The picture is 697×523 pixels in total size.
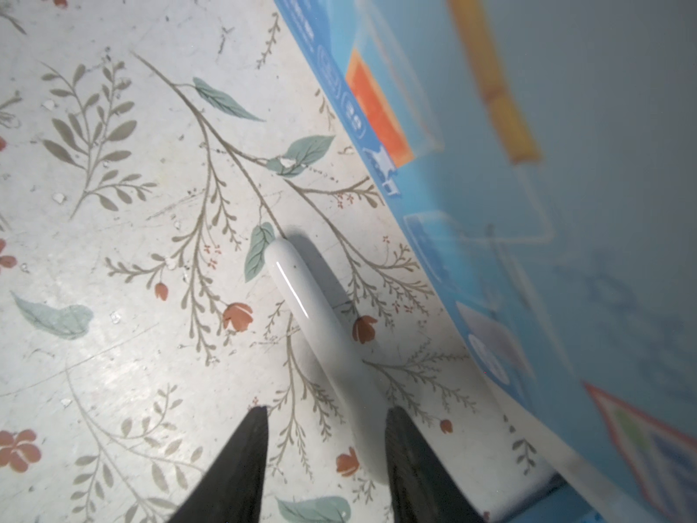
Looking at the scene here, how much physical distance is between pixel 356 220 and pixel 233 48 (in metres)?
0.078

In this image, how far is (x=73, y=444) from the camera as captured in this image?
0.354 ft

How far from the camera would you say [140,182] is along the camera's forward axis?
0.106 metres

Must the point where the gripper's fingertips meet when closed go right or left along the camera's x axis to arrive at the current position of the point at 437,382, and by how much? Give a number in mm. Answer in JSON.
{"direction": "right", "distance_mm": 47}

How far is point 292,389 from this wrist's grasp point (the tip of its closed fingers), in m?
0.033

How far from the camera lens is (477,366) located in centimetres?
13.8

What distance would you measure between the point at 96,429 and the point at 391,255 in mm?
134

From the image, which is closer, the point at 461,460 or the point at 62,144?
the point at 62,144

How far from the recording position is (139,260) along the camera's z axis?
10.8 cm

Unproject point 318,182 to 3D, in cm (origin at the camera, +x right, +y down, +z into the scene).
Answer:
(-1.3, -3.0, 11.9)

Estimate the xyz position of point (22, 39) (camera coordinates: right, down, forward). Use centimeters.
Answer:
(-11.6, -7.4, 9.4)

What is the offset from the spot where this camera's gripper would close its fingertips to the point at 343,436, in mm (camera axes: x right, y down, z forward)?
(5, 23, 34)

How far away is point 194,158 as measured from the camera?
109 millimetres

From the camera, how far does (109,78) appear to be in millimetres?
101

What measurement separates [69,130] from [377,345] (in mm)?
142

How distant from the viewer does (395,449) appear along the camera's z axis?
86mm

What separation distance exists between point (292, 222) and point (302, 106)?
1.70 inches

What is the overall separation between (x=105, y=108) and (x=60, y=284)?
2.51 inches

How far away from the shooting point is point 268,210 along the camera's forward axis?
0.116 m

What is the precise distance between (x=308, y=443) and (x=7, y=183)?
0.148 m

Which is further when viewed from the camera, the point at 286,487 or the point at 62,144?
the point at 286,487

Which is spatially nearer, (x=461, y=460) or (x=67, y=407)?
(x=67, y=407)

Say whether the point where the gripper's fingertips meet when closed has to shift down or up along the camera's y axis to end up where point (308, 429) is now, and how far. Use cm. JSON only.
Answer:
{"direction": "down", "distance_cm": 1.9}

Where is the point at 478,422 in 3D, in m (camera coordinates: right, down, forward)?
(0.059, 0.070, 0.142)

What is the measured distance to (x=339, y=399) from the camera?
0.128 m
